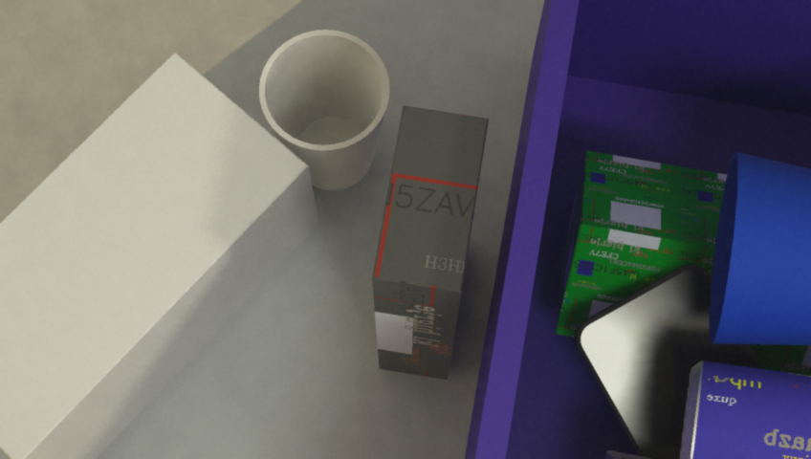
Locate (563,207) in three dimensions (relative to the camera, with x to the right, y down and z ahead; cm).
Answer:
(9.1, -1.2, 79.6)

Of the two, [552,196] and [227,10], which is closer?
[552,196]

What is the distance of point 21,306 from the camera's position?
0.68 metres

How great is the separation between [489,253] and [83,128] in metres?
0.96

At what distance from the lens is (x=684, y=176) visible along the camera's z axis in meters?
0.73

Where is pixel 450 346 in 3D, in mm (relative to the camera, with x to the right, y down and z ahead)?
(23, 58, 690)

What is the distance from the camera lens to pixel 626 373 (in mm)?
690

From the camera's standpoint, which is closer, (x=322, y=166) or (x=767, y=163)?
(x=767, y=163)

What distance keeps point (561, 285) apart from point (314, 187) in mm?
158

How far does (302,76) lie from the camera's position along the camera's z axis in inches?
30.05

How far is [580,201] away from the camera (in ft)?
2.34

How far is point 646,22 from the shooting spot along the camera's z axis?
0.74 m

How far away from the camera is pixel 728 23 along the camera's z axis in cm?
72.4

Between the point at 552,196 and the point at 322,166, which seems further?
the point at 552,196

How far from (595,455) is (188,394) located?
0.740ft

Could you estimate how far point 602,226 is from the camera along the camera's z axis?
2.262 ft

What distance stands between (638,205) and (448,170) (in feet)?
0.47

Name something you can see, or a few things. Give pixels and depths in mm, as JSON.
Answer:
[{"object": "box", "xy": [426, 239], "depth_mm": 595}]
